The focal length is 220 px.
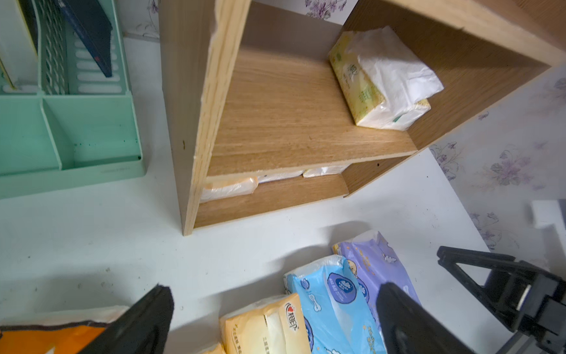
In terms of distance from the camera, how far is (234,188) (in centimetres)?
30.1

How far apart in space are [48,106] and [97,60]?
0.432 feet

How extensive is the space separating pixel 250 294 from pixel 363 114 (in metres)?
0.27

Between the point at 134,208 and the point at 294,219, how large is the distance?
9.76 inches

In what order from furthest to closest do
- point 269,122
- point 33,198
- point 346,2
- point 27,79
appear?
point 346,2
point 27,79
point 33,198
point 269,122

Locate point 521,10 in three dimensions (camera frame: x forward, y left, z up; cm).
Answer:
(21.3, -23.1, 15.2)

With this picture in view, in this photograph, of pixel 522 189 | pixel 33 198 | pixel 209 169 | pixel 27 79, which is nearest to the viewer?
pixel 209 169

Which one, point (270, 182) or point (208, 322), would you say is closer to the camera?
point (208, 322)

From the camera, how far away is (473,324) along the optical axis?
1.522 ft

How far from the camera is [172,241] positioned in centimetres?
29.8

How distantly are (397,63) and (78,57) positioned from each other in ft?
1.60

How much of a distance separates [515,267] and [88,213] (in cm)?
50.4

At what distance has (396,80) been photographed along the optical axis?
0.24m

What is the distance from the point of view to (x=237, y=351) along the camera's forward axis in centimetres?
23.7

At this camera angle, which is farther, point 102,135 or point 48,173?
point 102,135

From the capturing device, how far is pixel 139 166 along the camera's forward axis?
292 millimetres

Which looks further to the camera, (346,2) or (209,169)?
(346,2)

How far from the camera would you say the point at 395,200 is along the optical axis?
0.53 meters

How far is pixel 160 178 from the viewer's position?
1.065ft

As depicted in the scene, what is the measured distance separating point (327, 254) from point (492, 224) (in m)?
0.59

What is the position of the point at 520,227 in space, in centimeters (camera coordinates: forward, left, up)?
(60.4, -63.5, -12.5)

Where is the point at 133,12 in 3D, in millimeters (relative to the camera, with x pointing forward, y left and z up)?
(410, 296, 303)

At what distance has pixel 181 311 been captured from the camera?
27.1 centimetres
